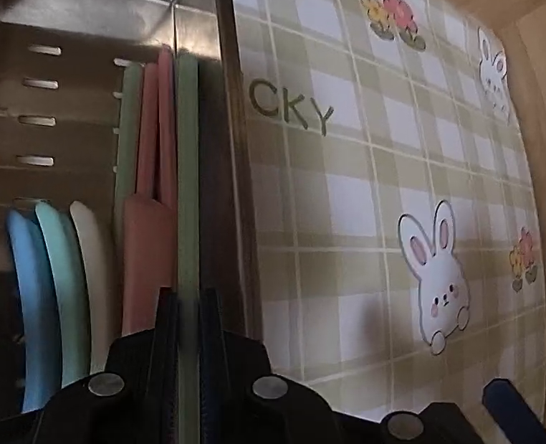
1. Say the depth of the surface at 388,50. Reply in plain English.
Along the camera's viewing axis, the surface at 388,50 is 29.7 cm out.
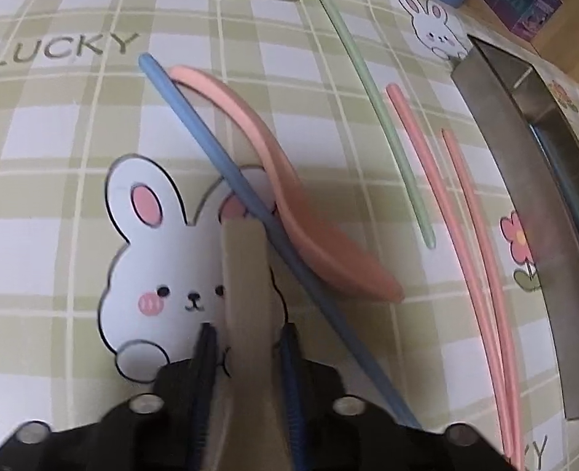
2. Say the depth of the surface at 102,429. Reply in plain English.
Along the camera's viewing axis, the surface at 102,429 is 6.4 cm out.
